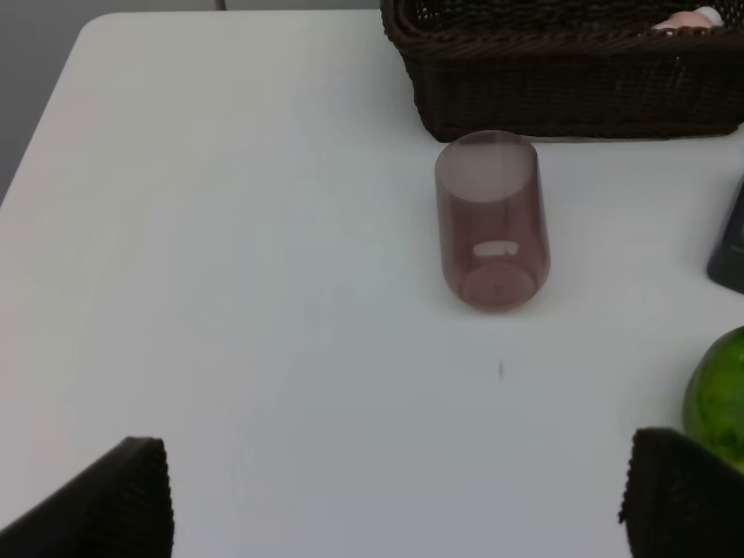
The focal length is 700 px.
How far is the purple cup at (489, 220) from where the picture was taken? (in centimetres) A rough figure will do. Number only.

40

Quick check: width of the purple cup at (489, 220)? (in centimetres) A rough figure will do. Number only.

6

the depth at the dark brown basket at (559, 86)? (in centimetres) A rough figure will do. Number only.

46

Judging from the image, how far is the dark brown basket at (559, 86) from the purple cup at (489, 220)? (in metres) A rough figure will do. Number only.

0.12

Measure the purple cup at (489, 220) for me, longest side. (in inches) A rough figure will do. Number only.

4

